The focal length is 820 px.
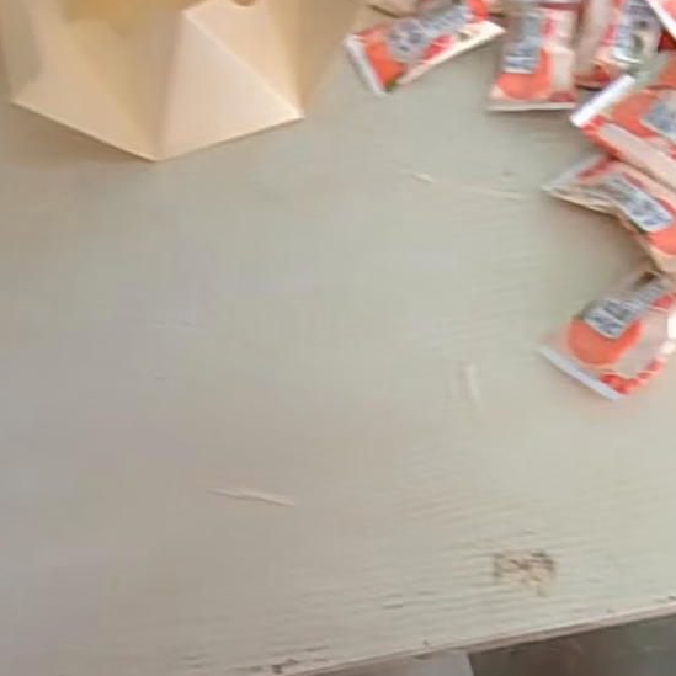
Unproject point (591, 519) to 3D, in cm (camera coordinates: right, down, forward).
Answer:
(9.2, 6.5, 28.8)

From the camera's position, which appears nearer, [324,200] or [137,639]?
[137,639]

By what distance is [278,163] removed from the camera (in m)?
0.376

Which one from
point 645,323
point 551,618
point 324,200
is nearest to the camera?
point 551,618

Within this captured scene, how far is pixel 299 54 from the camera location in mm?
386

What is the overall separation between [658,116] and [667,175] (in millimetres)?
30

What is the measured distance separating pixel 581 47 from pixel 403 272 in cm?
14.8

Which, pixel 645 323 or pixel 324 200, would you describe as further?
pixel 324 200

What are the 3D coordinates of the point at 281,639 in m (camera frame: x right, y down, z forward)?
(-0.019, 0.103, 0.281)

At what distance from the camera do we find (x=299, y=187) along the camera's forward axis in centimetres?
36.9

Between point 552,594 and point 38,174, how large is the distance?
0.959 feet

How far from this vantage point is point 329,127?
0.386 metres

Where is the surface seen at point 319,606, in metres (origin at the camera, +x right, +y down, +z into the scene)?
(-0.006, 0.093, 0.285)

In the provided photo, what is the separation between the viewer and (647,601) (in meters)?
0.272

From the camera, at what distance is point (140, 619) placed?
0.958ft

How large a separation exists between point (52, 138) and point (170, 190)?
0.213 ft

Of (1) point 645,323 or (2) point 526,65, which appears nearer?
(1) point 645,323

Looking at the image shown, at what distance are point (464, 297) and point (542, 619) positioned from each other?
129mm

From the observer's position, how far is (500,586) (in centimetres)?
28.0

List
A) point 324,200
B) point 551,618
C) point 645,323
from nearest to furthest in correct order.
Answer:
1. point 551,618
2. point 645,323
3. point 324,200

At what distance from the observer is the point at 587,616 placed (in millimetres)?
273

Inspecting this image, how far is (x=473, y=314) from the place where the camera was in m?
0.329

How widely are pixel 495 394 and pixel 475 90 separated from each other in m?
0.158
